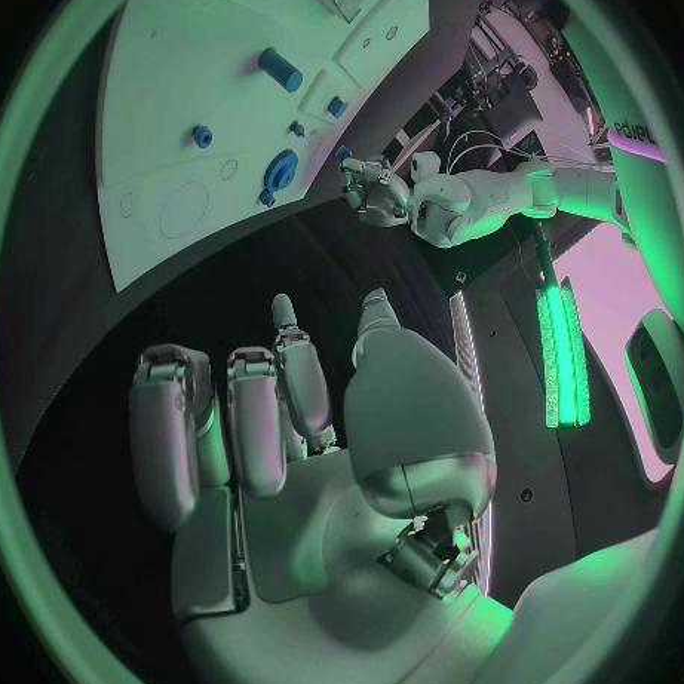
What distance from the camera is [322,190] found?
0.49 meters

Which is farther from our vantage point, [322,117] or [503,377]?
[503,377]

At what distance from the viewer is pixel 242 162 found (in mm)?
182

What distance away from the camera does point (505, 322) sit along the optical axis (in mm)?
1633

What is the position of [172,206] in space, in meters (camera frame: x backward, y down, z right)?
(-0.139, -0.108, -0.170)

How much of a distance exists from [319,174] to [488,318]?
2.25 m

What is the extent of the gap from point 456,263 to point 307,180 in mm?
2836

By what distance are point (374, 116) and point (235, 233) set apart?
367mm

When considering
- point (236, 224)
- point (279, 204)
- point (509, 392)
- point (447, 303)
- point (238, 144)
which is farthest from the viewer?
point (447, 303)

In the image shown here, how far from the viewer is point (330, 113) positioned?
21.9cm

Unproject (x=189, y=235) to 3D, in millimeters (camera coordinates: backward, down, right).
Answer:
(-190, -105, -189)

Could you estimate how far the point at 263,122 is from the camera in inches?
6.18

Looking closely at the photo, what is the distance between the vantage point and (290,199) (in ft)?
1.20

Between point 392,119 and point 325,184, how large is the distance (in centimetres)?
24.9

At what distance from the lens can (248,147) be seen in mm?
171

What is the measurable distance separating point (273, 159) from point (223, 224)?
10.5cm

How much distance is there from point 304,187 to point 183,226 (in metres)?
0.28

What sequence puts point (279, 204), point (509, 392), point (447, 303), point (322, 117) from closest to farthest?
point (322, 117) → point (279, 204) → point (509, 392) → point (447, 303)

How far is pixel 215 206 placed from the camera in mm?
200

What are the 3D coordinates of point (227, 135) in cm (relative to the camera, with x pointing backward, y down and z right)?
(-13.4, -16.0, -11.1)

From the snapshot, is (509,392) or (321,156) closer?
(321,156)

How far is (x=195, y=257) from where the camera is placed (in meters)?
0.24

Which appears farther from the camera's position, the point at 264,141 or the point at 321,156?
the point at 321,156
